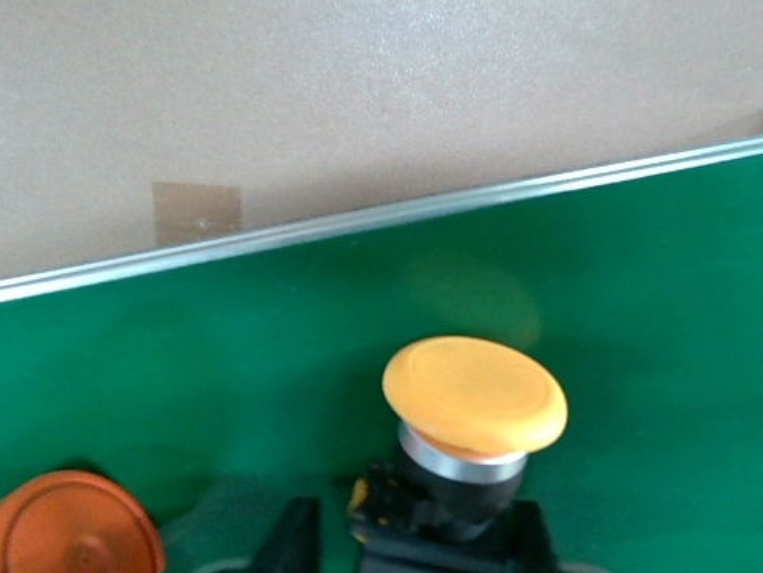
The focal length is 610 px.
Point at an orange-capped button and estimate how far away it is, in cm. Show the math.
Position in the image: (479, 397)
Edges: (383, 375), (566, 416)
Size in the image = √((566 − 383)² + (416 − 375)²) = 188 px
Real size ≈ 3.9 cm
Depth = focal length × real size / size in the image = 610 × 3.9 / 188 = 12.7 cm
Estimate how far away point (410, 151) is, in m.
0.195
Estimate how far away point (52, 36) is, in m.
0.183
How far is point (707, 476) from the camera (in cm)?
15.3
